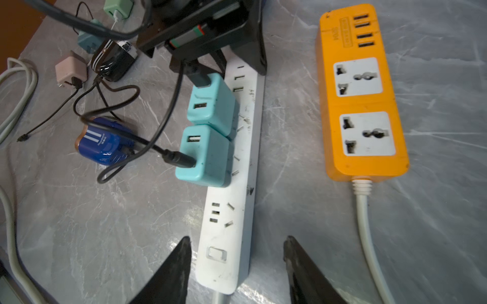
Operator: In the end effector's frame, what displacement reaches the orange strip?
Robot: 10.0 cm right, 5.4 cm up, 7.9 cm forward
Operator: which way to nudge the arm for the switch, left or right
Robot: left
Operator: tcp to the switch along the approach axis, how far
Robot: approx. 2.7 cm
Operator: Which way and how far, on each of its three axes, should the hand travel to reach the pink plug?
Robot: 29.0 cm left, 6.7 cm up, 25.3 cm forward
